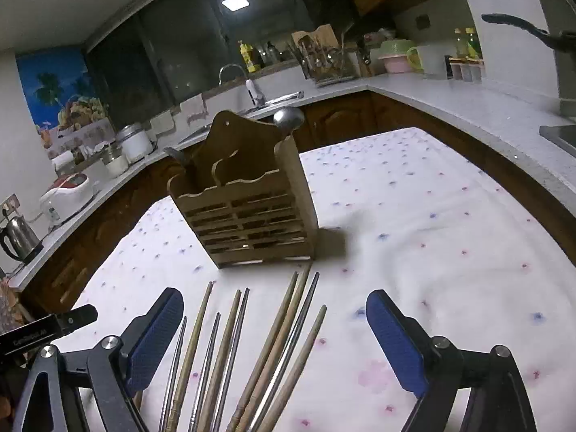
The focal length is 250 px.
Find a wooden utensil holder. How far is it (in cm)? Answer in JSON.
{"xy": [244, 198], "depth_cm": 25.8}
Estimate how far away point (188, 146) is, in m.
1.358
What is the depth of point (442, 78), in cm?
74.3
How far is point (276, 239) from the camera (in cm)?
28.3
